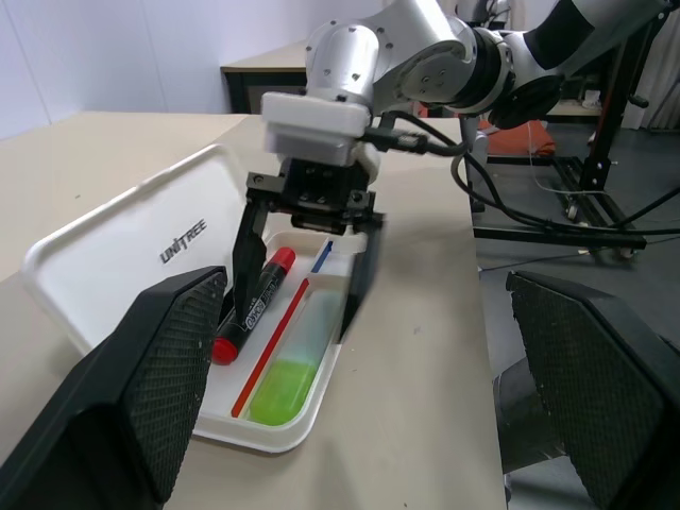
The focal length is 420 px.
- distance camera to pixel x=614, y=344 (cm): 6.6
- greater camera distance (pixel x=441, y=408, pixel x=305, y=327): pixel x=305, y=327
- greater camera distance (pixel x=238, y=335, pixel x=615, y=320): pixel x=238, y=335
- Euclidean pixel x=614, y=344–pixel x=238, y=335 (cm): 21.5
